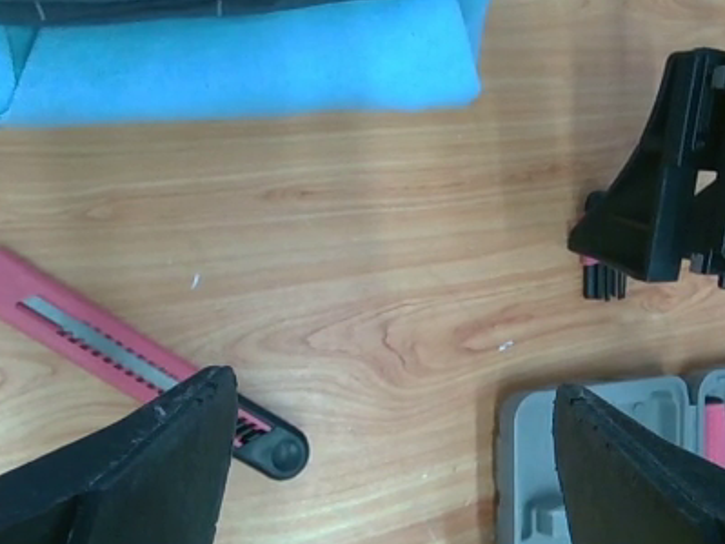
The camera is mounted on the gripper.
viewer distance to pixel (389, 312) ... 35.0 centimeters
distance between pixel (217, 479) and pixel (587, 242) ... 27.9 centimeters
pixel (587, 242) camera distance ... 36.8 centimeters
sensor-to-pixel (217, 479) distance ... 13.8 centimeters
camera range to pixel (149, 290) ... 30.6 centimeters
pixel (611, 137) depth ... 40.4 centimeters
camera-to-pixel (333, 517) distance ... 33.8 centimeters
